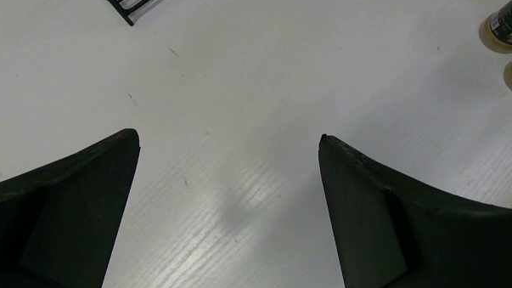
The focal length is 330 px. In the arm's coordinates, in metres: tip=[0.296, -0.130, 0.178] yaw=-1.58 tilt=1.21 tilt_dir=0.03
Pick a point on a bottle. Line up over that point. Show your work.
Bottle: at (496, 29)
Going straight down, the gripper lands at: (255, 178)
Offset right in the picture ≈ 0.224 m
Offset up in the picture ≈ 0.129 m
Picture right, in the arm's axes = (cos(yaw), sin(yaw)) = (cos(-1.58), sin(-1.58)) = (-0.009, -1.000)
Picture up, in the arm's axes = (-sin(yaw), cos(yaw)) = (1.000, -0.009)
Move = offset right × picture right + offset up × picture up = 0.224 × (-0.009, -1.000) + 0.129 × (1.000, -0.009) = (0.127, -0.225) m
New position = tip + move = (0.296, -0.130) + (0.127, -0.225) = (0.423, -0.355) m
Distance to move = √(0.127² + (-0.225)²) = 0.258 m
Lined up before the move (within 0.02 m)? 0.258 ≥ 0.02, so no
